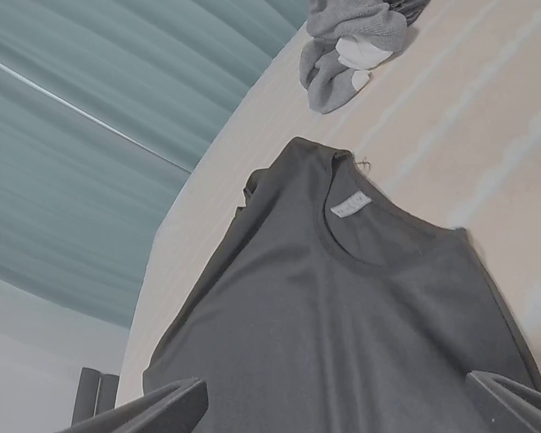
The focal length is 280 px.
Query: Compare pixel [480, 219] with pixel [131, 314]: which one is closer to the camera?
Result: Comparing pixel [480, 219] and pixel [131, 314], the smaller distance from the camera belongs to pixel [480, 219].
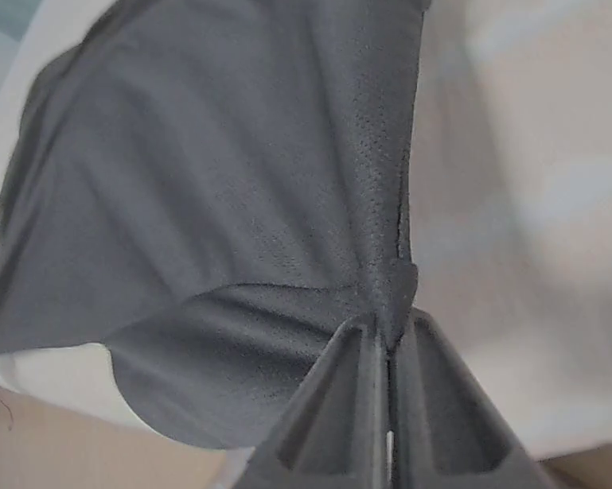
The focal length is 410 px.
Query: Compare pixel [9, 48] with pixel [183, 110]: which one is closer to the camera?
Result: Comparing pixel [9, 48] and pixel [183, 110], the smaller distance from the camera belongs to pixel [183, 110].
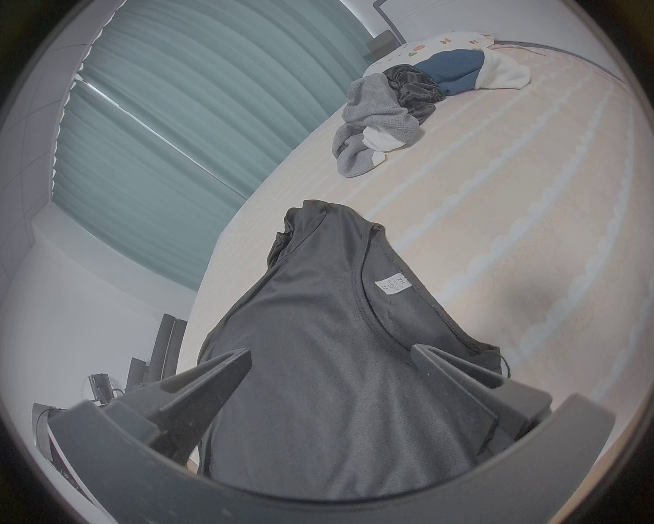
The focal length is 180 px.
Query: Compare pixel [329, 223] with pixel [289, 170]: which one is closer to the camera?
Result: Comparing pixel [329, 223] and pixel [289, 170], the smaller distance from the camera belongs to pixel [329, 223].
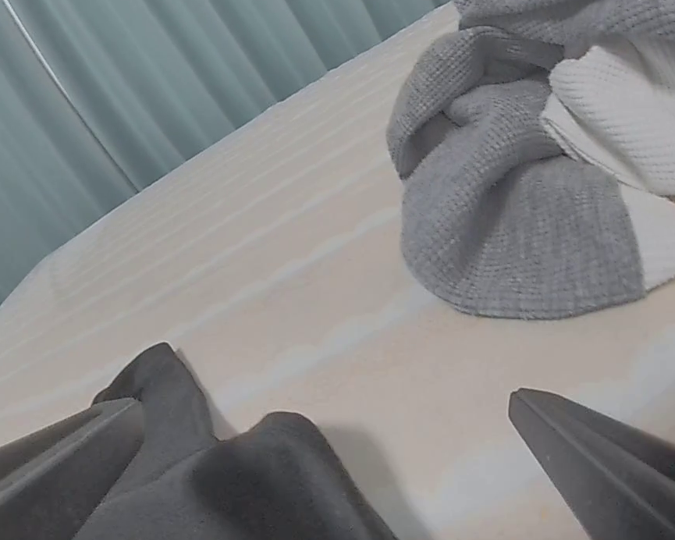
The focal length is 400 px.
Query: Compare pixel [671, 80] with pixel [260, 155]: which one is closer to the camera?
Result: Comparing pixel [671, 80] and pixel [260, 155], the smaller distance from the camera belongs to pixel [671, 80].
